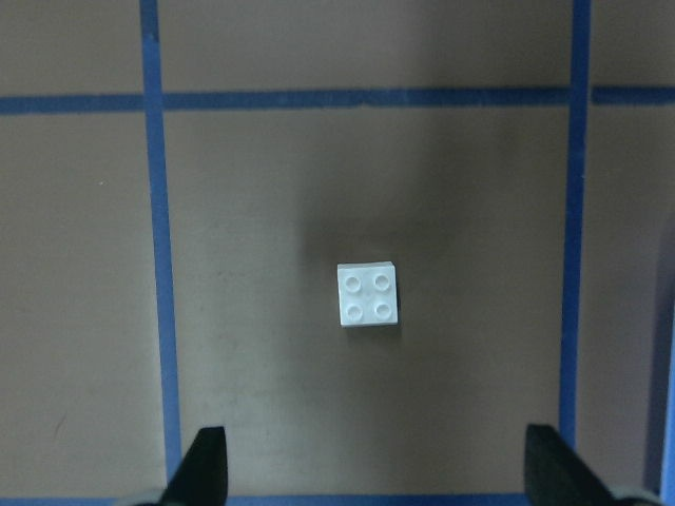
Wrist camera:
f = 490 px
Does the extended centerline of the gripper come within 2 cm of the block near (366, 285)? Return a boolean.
false
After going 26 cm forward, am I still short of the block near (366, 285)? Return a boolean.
false
